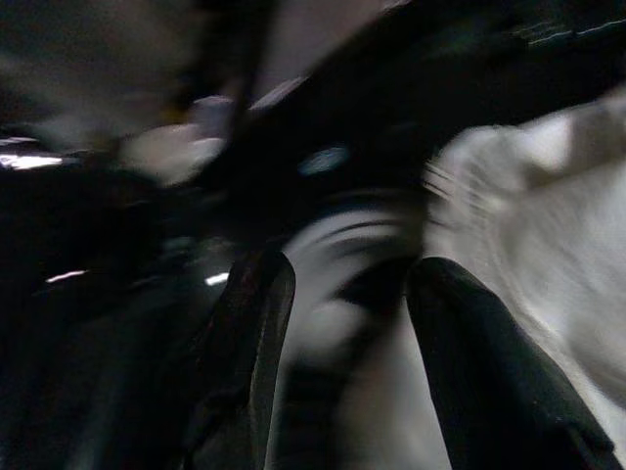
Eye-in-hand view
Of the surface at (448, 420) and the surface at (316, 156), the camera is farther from the surface at (316, 156).
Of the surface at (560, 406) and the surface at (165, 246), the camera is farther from the surface at (165, 246).
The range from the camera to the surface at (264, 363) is 6.6 centimeters.
